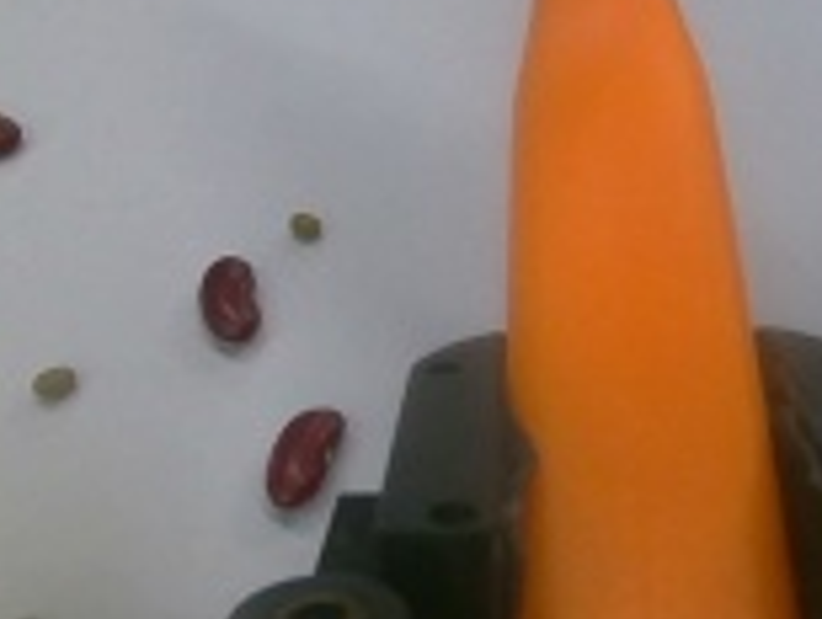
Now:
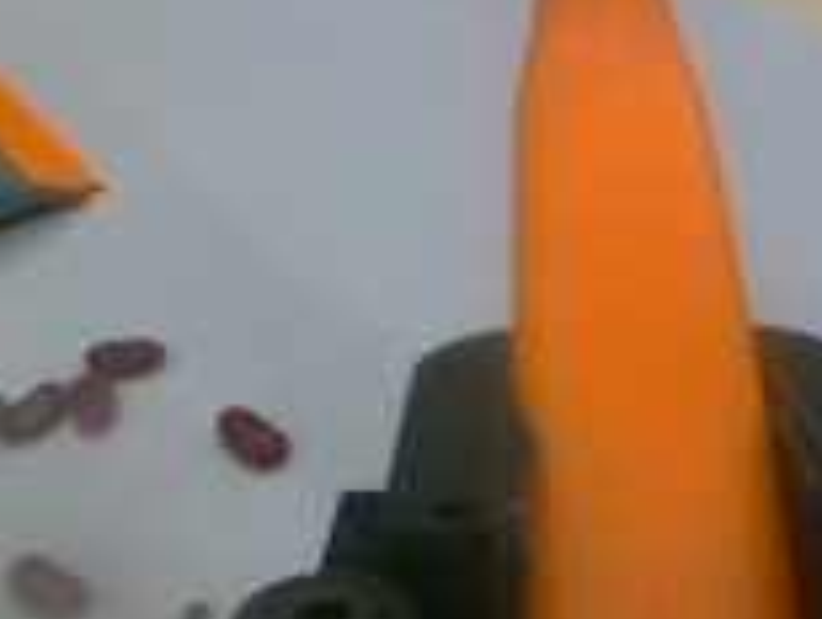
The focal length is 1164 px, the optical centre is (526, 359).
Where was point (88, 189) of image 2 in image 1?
out of view
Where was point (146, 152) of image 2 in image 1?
out of view
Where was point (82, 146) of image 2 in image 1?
out of view
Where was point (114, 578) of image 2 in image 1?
out of view
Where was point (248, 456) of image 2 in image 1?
out of view
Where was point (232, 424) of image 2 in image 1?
out of view
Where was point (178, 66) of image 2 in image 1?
out of view
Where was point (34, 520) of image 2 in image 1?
out of view
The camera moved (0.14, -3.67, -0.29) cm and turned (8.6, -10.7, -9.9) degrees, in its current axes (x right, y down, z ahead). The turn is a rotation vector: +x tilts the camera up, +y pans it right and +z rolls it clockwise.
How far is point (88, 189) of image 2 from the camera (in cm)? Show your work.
In image 1: out of view, so can't triangulate
Depth ≈ 27.5 cm
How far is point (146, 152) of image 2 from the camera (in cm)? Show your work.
In image 1: out of view, so can't triangulate
Depth ≈ 29.1 cm
